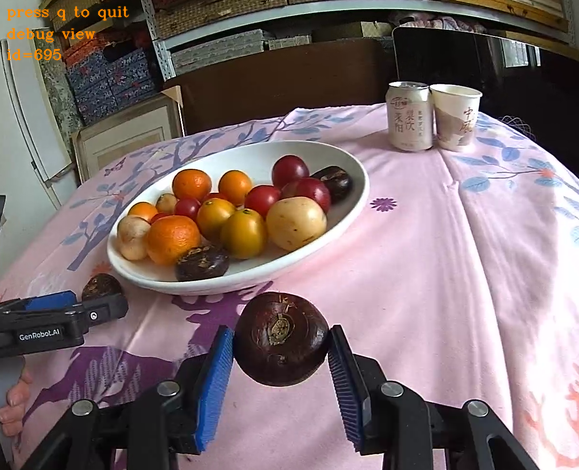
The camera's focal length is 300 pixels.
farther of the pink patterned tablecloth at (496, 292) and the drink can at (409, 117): The drink can.
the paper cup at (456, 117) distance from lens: 31.6 cm.
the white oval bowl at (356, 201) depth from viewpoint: 23.1 cm.
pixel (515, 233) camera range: 20.3 cm.
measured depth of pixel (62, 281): 26.9 cm.
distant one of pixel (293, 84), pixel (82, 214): Pixel (293, 84).
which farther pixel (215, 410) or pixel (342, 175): Pixel (342, 175).
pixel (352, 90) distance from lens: 101.9 cm.
